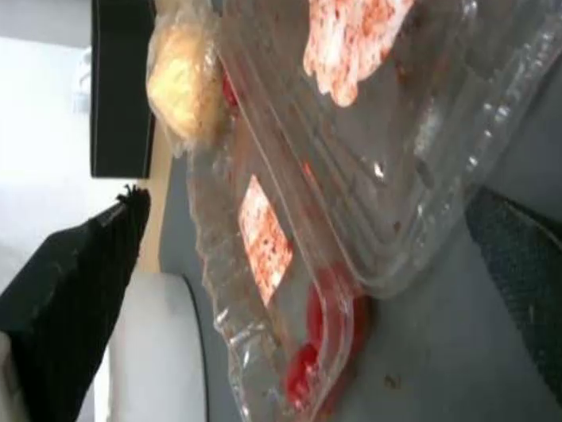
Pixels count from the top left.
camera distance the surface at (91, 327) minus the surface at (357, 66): -0.06 metres.
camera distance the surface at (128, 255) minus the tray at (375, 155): -0.05 metres.
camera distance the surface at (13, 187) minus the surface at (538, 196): 0.64 metres.
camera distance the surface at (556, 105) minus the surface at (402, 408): -0.05 metres.
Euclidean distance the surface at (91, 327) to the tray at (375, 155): 0.12 metres.
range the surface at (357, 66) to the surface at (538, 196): 0.07 metres.
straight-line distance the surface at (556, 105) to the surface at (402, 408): 0.10 metres.
